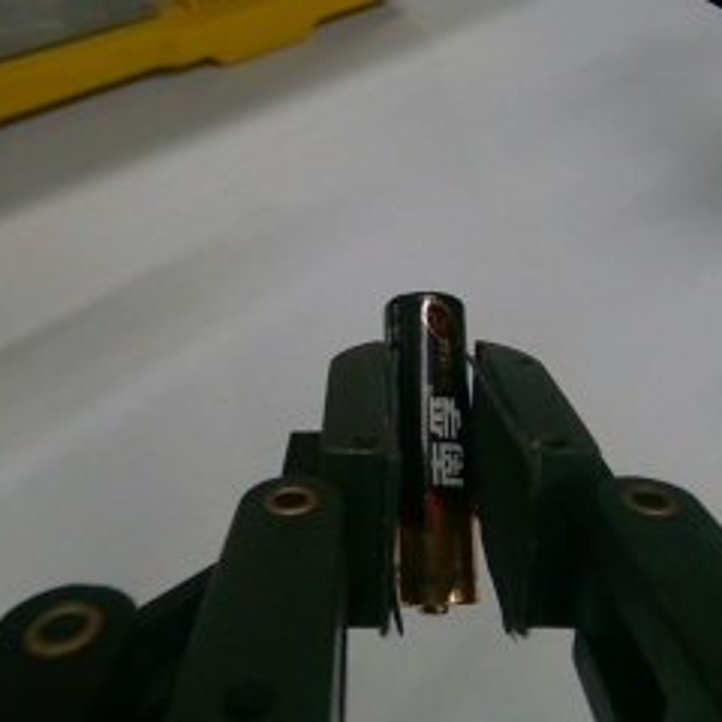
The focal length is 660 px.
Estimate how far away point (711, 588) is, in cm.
5.7
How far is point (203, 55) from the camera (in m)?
0.29
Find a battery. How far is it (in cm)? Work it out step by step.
Location: (425, 335)
Edge pixels: (424, 292), (437, 611)
Size in pixels = √((437 − 424)² + (611 − 292)²) = 319 px
Real size ≈ 4.4 cm
Depth = focal length × real size / size in pixels = 660 × 4.4 / 319 = 9.1 cm
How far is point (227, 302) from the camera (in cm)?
22.9
